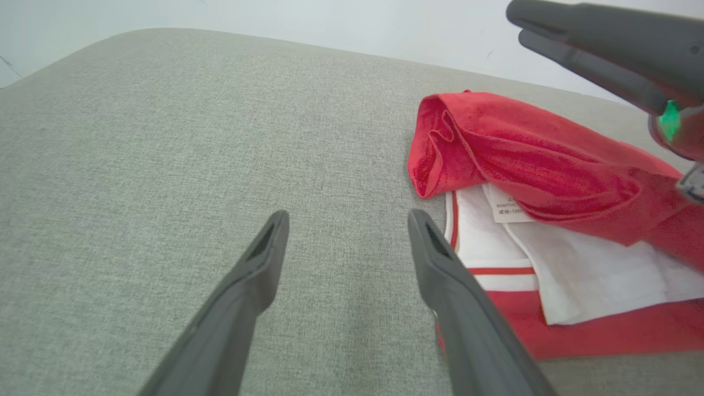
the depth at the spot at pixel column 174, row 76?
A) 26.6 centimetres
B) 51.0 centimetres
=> A
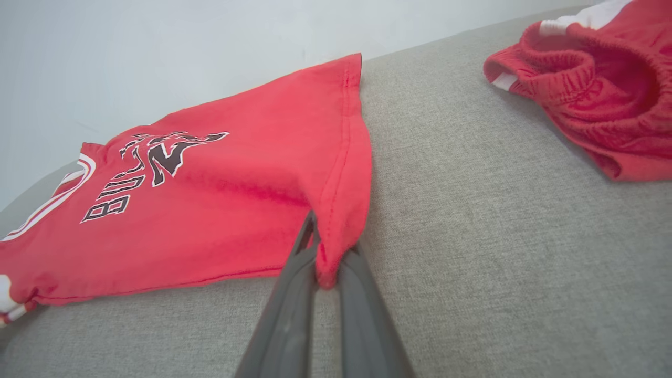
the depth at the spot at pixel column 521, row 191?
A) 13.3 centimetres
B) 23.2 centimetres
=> A
